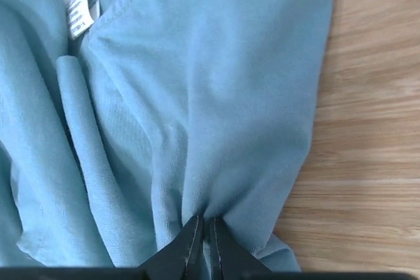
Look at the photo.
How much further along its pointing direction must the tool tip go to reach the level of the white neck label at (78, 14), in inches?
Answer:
Estimated 3.1 inches.
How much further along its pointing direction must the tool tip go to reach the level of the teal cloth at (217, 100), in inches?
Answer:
Estimated 0.7 inches.
